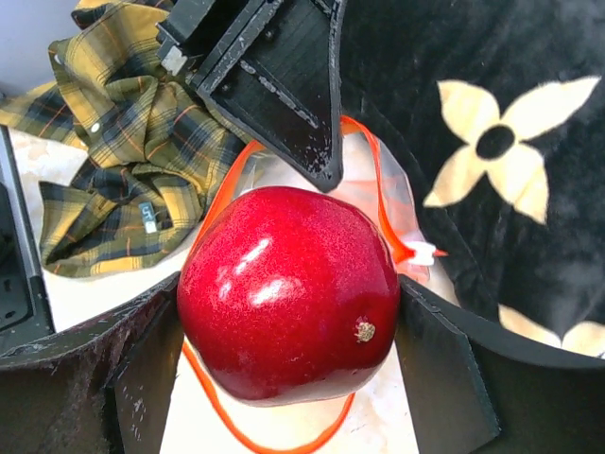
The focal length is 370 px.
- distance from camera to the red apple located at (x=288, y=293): 10 cm
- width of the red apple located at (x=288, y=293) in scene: 7 cm
